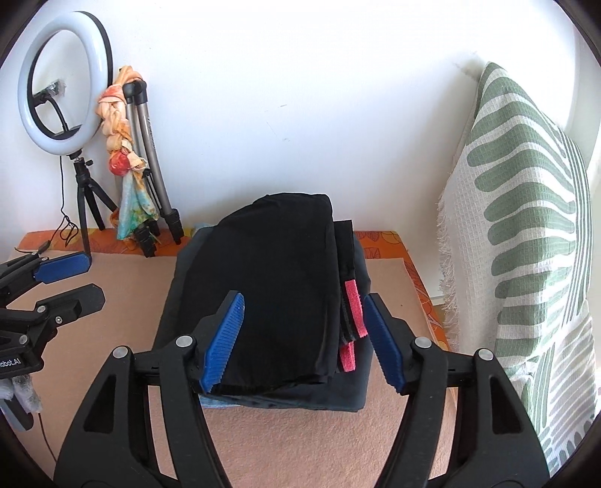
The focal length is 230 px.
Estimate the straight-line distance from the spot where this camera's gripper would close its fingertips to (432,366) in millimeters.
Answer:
82

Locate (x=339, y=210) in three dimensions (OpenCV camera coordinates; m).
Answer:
(0.074, -0.053, 0.445)

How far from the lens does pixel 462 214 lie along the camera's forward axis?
312 millimetres

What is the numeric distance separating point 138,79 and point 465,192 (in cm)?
52.8

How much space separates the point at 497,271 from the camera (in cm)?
26.7

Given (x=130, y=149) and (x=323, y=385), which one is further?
(x=130, y=149)

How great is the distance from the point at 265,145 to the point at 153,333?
1.104 feet

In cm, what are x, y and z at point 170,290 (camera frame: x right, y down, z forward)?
(-16.6, 6.7, 25.5)

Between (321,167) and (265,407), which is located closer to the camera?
(265,407)

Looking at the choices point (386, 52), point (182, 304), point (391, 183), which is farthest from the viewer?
point (391, 183)

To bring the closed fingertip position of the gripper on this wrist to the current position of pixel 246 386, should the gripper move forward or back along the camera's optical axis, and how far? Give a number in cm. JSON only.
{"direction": "forward", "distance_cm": 3.7}

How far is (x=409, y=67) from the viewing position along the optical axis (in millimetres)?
262

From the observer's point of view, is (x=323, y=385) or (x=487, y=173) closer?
(x=323, y=385)

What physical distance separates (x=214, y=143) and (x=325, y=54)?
22.0 centimetres

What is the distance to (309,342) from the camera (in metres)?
0.178

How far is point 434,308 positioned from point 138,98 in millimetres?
570

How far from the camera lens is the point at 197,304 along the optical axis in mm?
216

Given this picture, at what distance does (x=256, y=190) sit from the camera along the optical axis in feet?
1.305

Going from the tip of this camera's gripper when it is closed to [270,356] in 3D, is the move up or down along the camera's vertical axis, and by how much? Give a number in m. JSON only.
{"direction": "down", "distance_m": 0.065}

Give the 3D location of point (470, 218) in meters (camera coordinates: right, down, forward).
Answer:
(0.269, -0.030, 0.298)

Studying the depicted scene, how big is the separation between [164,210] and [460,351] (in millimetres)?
560

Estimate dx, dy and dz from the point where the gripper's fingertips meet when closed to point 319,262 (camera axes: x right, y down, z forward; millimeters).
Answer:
(18, -10, 119)

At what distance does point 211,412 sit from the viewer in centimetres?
20.1

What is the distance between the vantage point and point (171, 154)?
330 millimetres

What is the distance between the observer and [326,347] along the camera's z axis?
174 millimetres

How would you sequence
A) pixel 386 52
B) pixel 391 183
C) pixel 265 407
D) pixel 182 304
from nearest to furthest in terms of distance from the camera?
pixel 265 407, pixel 182 304, pixel 386 52, pixel 391 183

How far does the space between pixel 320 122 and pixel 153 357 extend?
354mm
